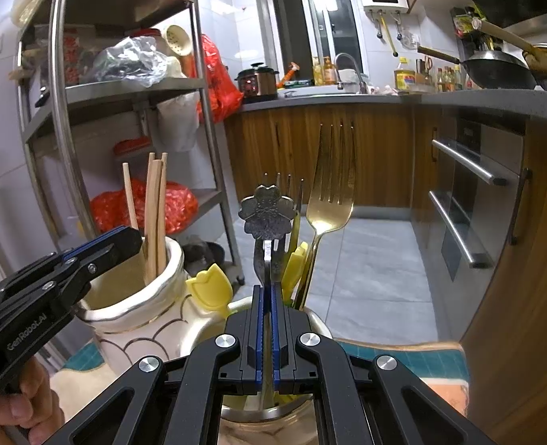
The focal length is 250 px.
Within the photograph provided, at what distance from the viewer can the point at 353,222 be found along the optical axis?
1531mm

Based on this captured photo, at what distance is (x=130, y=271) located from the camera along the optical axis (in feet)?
0.502

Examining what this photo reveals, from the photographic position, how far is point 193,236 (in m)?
1.104

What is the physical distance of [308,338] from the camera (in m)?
0.077

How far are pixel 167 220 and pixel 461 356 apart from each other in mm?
701

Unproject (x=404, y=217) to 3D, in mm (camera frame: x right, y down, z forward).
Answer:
(851, -36, 1443)

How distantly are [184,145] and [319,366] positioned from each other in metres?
1.161

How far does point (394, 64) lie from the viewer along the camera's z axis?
56.23 inches

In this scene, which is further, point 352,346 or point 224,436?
point 352,346

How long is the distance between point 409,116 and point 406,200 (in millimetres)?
526

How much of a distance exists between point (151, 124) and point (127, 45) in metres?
0.553

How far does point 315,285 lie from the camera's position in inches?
42.27

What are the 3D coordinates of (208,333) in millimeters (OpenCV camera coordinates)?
(-38, 64, 129)

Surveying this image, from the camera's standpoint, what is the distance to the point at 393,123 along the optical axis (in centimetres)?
121.7

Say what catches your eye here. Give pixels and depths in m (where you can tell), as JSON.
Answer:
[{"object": "gold fork", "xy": [328, 203], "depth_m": 0.138}, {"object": "patterned mat", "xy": [420, 352], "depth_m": 0.205}, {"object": "white jar", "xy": [136, 308], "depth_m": 0.100}, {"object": "glass jar", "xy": [268, 440]}, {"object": "flower-ended metal utensil", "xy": [267, 211], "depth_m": 0.124}]

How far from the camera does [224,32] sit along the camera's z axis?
4.733ft

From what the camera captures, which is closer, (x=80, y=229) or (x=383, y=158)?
(x=80, y=229)

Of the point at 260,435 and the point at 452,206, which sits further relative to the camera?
the point at 452,206
